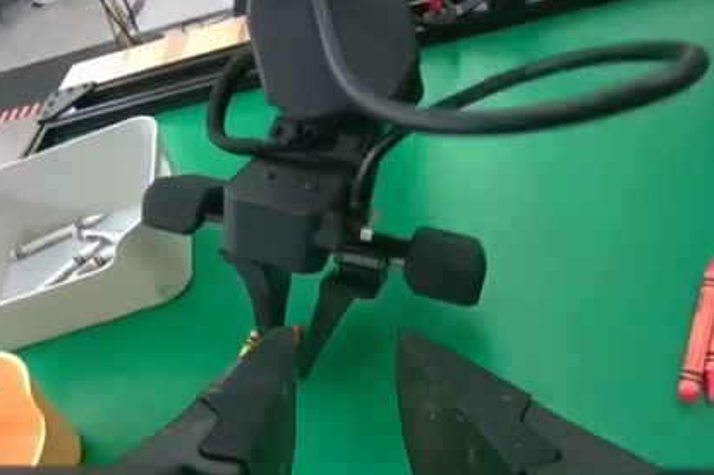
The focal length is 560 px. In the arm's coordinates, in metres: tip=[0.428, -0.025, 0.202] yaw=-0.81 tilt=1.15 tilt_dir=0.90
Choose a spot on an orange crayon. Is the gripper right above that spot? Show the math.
Orange crayon: at (713, 275)
Where the gripper would land: below the image
Offset right in the image ≈ 0.169 m
Offset up in the image ≈ 0.141 m
Image right, in the arm's axes = (cos(yaw), sin(yaw)) = (cos(-0.81), sin(-0.81)) = (0.689, -0.724)
Image up, in the arm's axes = (-sin(yaw), cos(yaw)) = (0.724, 0.689)
Move = offset right × image right + offset up × image up = 0.169 × (0.689, -0.724) + 0.141 × (0.724, 0.689) = (0.219, -0.025) m
Goal = tip + move = (0.428, -0.025) + (0.219, -0.025) = (0.647, -0.050) m
Distance to move = √(0.219² + (-0.025)²) = 0.220 m
Lined up (within 0.02 m)? 0.220 ≥ 0.02, so no
